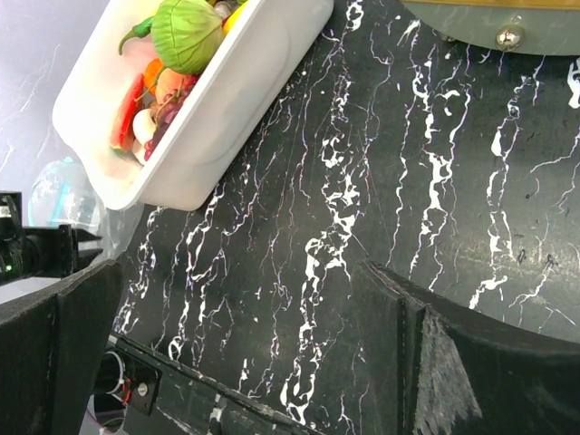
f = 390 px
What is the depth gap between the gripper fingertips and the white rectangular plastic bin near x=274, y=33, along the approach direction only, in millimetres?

Roughly 400 millimetres.

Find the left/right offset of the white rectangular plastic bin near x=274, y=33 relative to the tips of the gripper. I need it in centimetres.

3.7 centimetres right, more or less.

